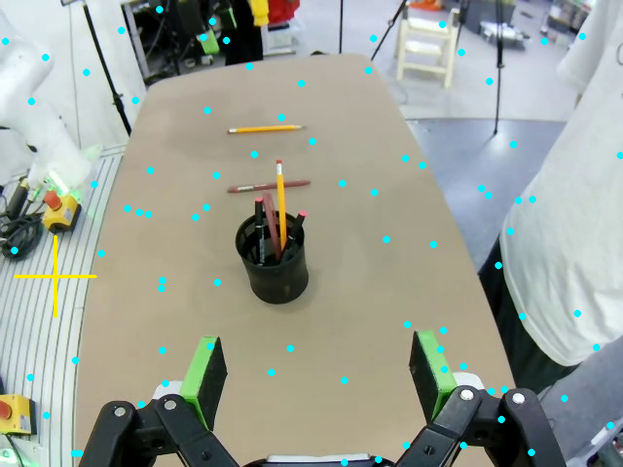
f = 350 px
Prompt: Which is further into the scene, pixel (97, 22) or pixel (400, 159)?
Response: pixel (97, 22)

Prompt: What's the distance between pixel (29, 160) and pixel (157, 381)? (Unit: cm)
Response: 103.0 cm

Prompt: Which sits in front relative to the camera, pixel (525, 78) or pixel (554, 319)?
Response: pixel (554, 319)

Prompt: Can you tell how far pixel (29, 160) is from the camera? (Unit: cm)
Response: 91.0 cm

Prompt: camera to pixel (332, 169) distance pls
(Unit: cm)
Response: 61.1 cm

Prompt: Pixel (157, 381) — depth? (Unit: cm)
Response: 41.0 cm

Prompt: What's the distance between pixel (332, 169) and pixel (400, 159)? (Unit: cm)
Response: 13.0 cm

